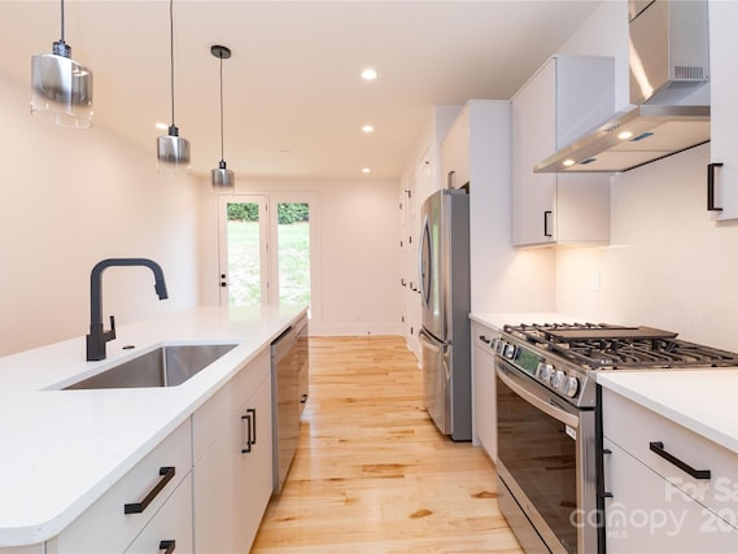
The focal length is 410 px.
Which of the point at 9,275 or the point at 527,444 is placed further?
the point at 9,275

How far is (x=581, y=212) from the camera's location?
2112 millimetres

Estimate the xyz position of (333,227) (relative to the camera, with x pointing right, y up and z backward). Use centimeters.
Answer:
(-58, 83, -689)

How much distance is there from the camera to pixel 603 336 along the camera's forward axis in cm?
163

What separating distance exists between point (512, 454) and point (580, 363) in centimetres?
66

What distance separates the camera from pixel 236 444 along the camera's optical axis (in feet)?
4.85

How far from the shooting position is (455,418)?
2.73m

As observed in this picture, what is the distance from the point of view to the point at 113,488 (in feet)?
2.42

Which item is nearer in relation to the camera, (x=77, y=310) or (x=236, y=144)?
(x=77, y=310)

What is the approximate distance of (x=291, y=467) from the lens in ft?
8.10

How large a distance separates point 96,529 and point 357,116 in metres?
3.86

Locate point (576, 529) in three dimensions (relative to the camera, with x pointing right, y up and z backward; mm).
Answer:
(639, -777, -1234)

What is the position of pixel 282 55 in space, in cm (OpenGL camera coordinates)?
(-59, 152, -283)

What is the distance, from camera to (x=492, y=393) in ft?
7.63

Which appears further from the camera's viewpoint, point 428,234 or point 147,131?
point 147,131

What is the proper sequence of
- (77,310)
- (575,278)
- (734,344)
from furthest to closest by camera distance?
1. (77,310)
2. (575,278)
3. (734,344)

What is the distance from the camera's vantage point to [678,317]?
1.68m

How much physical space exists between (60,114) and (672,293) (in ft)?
8.41

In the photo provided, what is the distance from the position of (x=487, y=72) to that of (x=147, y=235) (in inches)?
172

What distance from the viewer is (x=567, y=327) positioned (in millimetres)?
1931

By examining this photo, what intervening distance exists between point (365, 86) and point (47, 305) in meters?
3.24

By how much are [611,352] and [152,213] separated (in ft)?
17.9

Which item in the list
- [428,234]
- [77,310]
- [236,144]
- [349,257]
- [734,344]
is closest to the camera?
[734,344]
